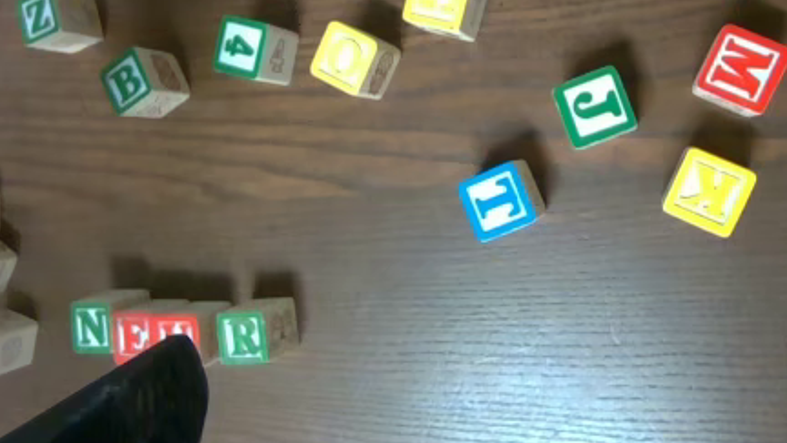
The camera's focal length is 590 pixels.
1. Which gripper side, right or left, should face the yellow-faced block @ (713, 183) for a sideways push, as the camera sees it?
Right
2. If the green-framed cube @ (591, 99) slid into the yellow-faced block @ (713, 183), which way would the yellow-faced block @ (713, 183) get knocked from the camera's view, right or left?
Right
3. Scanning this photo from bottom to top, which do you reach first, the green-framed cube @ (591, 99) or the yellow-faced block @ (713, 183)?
The yellow-faced block
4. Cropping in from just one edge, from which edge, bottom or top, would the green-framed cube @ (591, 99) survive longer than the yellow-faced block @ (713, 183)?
Bottom
